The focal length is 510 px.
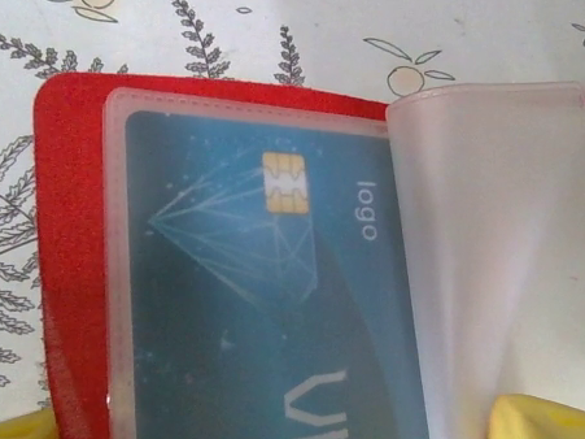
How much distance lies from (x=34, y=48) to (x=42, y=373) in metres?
0.070

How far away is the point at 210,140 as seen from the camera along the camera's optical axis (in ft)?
0.293

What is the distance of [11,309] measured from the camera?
9.8 centimetres

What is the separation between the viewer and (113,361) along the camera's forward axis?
0.078m

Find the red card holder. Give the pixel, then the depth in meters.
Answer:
[71,317], 0.080 meters

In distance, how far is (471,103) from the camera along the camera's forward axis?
0.343 feet

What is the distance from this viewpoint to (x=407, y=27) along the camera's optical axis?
4.78 inches

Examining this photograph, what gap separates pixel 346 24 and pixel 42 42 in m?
0.069

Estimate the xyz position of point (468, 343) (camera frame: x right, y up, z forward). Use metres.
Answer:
(0.033, -0.023, 0.094)

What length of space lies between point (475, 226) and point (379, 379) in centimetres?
3.5

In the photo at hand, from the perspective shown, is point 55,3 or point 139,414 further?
point 55,3

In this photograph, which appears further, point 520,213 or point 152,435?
point 520,213

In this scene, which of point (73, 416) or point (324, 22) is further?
point (324, 22)

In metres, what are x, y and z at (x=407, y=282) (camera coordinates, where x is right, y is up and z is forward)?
(0.022, -0.012, 0.097)

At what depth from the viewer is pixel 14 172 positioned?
0.345 ft

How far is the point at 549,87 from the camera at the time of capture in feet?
0.380

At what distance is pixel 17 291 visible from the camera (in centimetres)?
9.9

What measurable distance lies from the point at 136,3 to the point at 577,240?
0.109m
